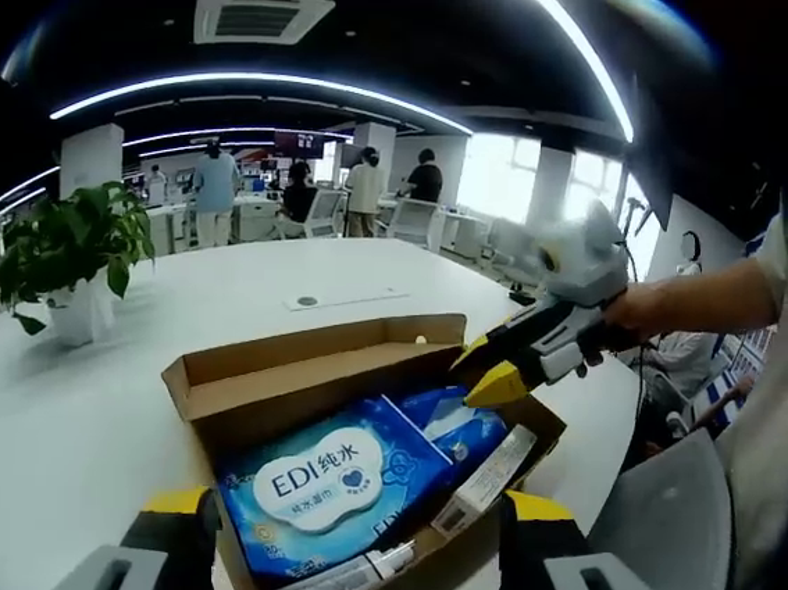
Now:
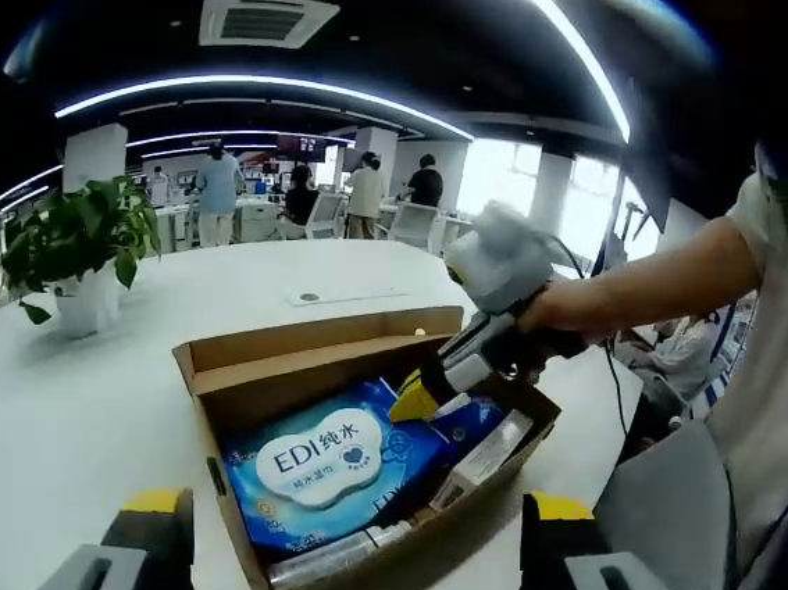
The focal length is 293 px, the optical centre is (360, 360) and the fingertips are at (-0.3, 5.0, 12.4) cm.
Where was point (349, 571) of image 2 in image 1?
out of view
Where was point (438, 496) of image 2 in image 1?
[439, 516]
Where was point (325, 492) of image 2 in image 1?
[324, 517]
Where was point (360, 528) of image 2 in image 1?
[360, 552]
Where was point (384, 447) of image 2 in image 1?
[384, 469]
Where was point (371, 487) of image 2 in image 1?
[371, 511]
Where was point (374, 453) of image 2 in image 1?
[374, 475]
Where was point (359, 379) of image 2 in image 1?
[359, 396]
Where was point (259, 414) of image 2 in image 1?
[256, 433]
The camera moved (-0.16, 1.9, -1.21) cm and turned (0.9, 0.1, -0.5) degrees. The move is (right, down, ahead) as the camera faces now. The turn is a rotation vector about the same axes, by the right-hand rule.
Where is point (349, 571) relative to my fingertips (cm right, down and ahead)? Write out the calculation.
Same point in image 1: out of view, so can't triangulate
Estimated depth ≈ 13.1 cm
Right of the camera ≈ -0.6 cm
Down from the camera ≈ 11.6 cm
Offset = (right, down, depth) - fingertips = (-0.6, 11.6, 13.1) - (-0.3, 5.0, 12.4) = (-0.3, 6.6, 0.7) cm
If I closed now, would that point be between the fingertips? no
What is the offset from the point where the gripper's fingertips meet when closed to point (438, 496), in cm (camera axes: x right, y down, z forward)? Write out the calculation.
Same point in image 1: (439, 516)
Lens distortion: too large to triangulate
Estimated depth ≈ 22.6 cm
Right of the camera ≈ 6.7 cm
Down from the camera ≈ 11.7 cm
Offset = (right, down, depth) - fingertips = (6.7, 11.7, 22.6) - (-0.3, 5.0, 12.4) = (7.0, 6.7, 10.2) cm
If I closed now, would that point be between the fingertips? no
